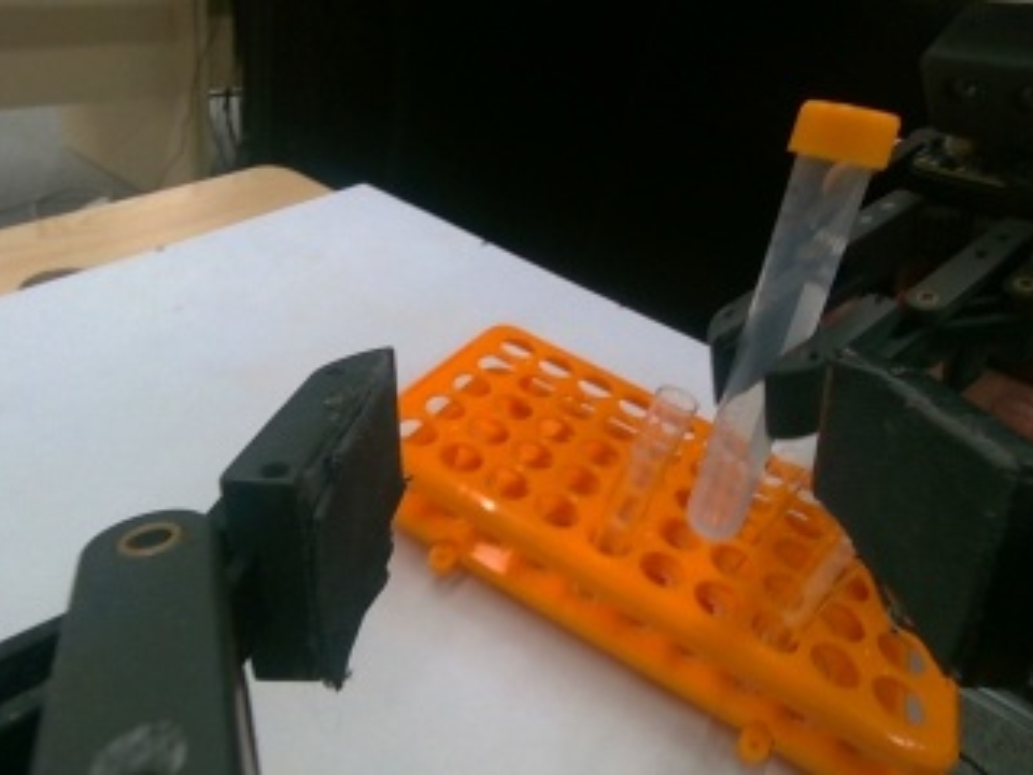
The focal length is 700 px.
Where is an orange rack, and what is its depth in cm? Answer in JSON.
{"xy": [534, 424], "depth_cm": 31.4}
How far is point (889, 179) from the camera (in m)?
0.219
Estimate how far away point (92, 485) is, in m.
0.290
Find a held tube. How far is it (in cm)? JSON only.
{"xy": [782, 308], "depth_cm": 16.3}
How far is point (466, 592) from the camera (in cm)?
29.2
